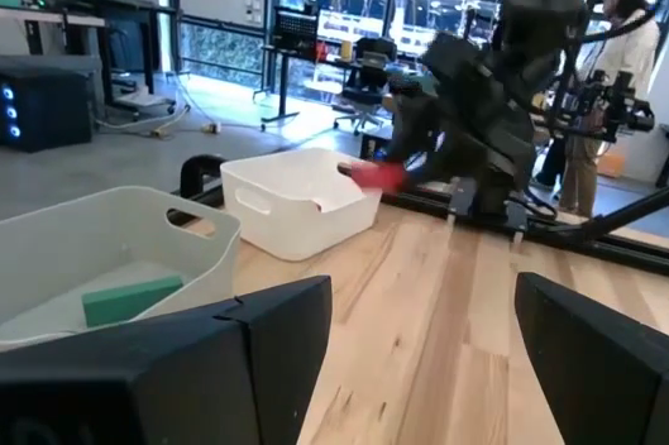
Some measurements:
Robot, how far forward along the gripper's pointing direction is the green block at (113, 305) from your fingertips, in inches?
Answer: 7.2 inches
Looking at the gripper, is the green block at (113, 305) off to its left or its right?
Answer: Left
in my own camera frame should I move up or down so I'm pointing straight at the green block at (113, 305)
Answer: Down
